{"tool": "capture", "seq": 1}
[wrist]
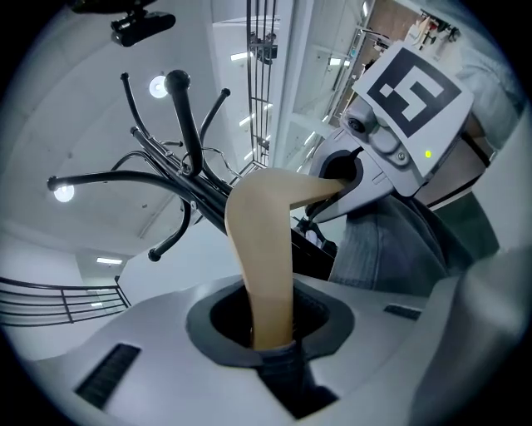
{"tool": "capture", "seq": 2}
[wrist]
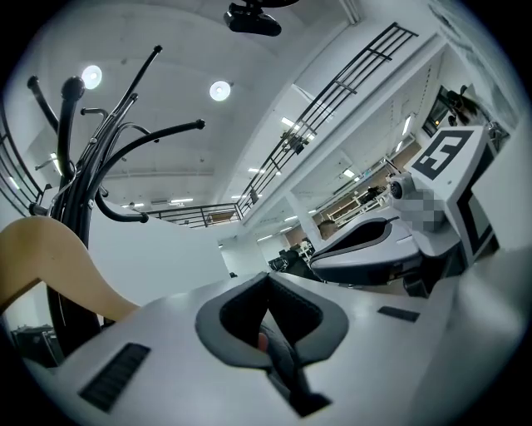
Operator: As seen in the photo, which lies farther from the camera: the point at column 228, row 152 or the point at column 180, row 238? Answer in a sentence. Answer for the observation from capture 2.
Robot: Looking at the point at column 228, row 152 and the point at column 180, row 238, the one further back is the point at column 228, row 152.
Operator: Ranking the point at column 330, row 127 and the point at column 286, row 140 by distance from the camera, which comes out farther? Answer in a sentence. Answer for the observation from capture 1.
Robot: As for the point at column 330, row 127 and the point at column 286, row 140, the farther away is the point at column 286, row 140.
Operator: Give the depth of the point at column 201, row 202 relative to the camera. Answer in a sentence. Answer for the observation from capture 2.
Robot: The camera sees the point at column 201, row 202 at a depth of 7.29m.
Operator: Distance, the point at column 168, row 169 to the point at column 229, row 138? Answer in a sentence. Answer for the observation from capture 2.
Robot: The 3D distance between the point at column 168, row 169 and the point at column 229, row 138 comes to 2.96m.
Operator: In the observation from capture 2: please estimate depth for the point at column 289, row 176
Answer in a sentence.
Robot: Looking through the camera, the point at column 289, row 176 is about 3.15m away.
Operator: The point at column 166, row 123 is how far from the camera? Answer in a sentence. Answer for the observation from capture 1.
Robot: From the lens, the point at column 166, row 123 is about 3.04m away.
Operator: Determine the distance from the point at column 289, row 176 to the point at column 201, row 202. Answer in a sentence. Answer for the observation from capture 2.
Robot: The direct distance between the point at column 289, row 176 and the point at column 201, row 202 works out to 6.22m.
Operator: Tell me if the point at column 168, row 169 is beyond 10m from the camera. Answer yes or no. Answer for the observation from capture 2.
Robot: no
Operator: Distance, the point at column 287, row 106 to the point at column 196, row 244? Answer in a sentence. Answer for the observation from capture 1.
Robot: As the crow flies, the point at column 287, row 106 to the point at column 196, row 244 is 3.58m.
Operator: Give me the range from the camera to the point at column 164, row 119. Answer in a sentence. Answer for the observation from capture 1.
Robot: Seen from the camera, the point at column 164, row 119 lies at a depth of 2.88m.
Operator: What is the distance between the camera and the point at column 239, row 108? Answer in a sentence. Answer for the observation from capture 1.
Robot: The estimated depth of the point at column 239, row 108 from the camera is 4.71m.
